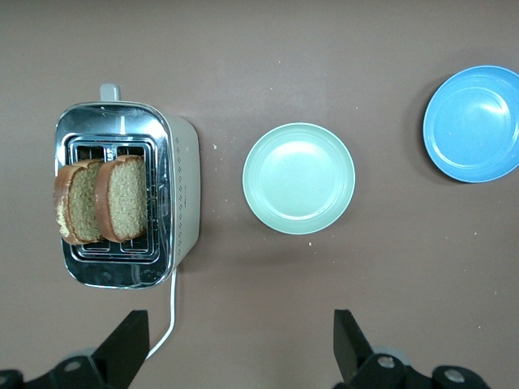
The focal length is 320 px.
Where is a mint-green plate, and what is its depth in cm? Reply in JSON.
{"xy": [298, 169], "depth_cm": 57.1}
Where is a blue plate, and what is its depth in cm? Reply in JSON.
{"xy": [471, 121], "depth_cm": 55.0}
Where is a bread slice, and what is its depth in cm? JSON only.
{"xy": [122, 215], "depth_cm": 38.3}
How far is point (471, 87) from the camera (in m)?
0.54
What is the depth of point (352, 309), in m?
0.61
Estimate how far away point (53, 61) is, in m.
0.56
